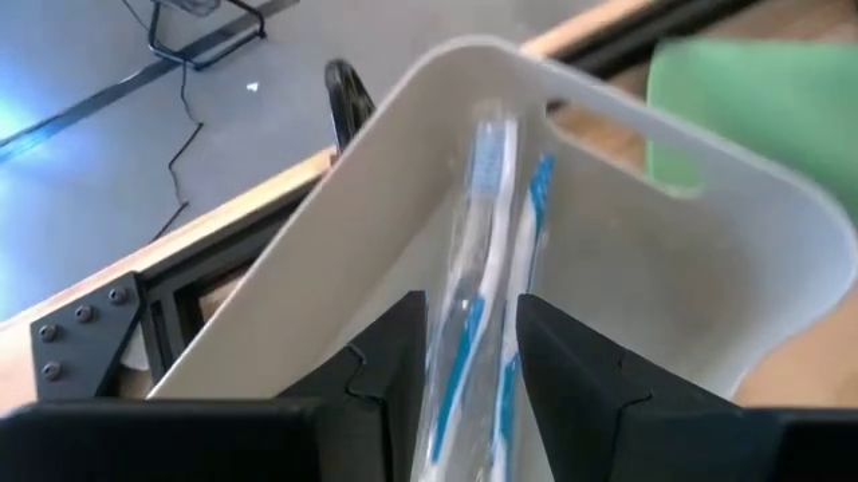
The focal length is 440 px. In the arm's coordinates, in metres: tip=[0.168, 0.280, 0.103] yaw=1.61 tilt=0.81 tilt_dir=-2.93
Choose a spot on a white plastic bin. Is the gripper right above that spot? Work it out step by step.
White plastic bin: pixel (670, 288)
Spot straight below the gripper: (486, 360)
Error right in the image ≈ 0.077 m
Error up in the image ≈ 0.030 m
Image right, in the arm's axes = (cos(yaw), sin(yaw)) = (cos(1.61), sin(1.61)) = (-0.039, 0.999)
Image up, in the arm's axes = (-sin(yaw), cos(yaw)) = (-0.999, -0.039)
Move = error right * image right + error up * image up = 0.077 * (-0.039, 0.999) + 0.030 * (-0.999, -0.039) = (-0.033, 0.076) m
New position = tip + move = (0.168, 0.280) + (-0.033, 0.076) = (0.135, 0.356) m
Length of the move = sqrt((-0.033)^2 + 0.076^2) = 0.083 m
Lined up (within 0.02 m)? 0.083 >= 0.02, so no
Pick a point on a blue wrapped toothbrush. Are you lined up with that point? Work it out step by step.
Blue wrapped toothbrush: pixel (472, 288)
Spot straight below the gripper: (486, 360)
Error right in the image ≈ -0.003 m
Error up in the image ≈ 0.025 m
Image right, in the arm's axes = (cos(yaw), sin(yaw)) = (cos(1.61), sin(1.61)) = (-0.039, 0.999)
Image up, in the arm's axes = (-sin(yaw), cos(yaw)) = (-0.999, -0.039)
Move = error right * image right + error up * image up = -0.003 * (-0.039, 0.999) + 0.025 * (-0.999, -0.039) = (-0.025, -0.004) m
New position = tip + move = (0.168, 0.280) + (-0.025, -0.004) = (0.143, 0.276) m
Length of the move = sqrt((-0.025)^2 + (-0.004)^2) = 0.025 m
Lined up (within 0.02 m)? 0.025 >= 0.02, so no
